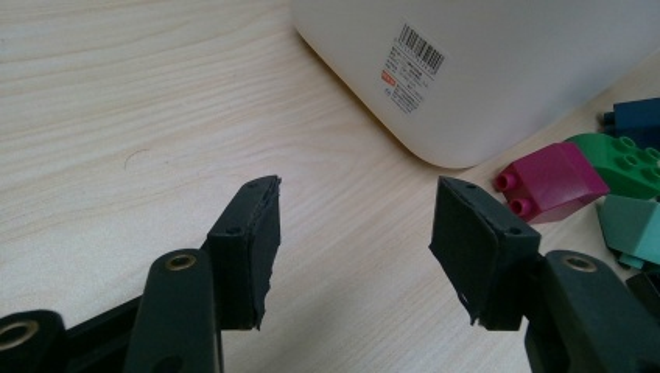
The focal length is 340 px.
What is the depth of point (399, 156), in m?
0.188
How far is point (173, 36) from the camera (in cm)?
20.8
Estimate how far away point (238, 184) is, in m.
0.158
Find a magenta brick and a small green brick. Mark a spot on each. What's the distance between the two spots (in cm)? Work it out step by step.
Magenta brick: pixel (551, 182), depth ≈ 16.7 cm
Small green brick: pixel (624, 163), depth ≈ 19.5 cm
Offset across the image ≈ 6.2 cm
Depth offset = 19.5 − 16.7 = 2.8 cm
Straight-line distance = √(offset across the image² + depth offset²) = √(6.2² + 2.8²) = 6.8 cm
